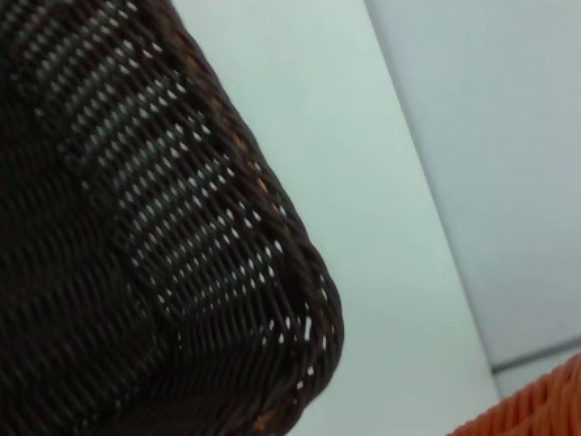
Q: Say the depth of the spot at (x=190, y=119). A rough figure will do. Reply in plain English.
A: Approximately 0.35 m.
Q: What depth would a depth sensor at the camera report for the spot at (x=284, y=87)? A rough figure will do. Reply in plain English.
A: Somewhere near 0.51 m.
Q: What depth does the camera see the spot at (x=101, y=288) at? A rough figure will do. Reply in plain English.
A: 0.37 m, roughly.
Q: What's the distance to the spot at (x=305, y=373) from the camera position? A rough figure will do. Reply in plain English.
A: It's roughly 0.31 m from the lens.
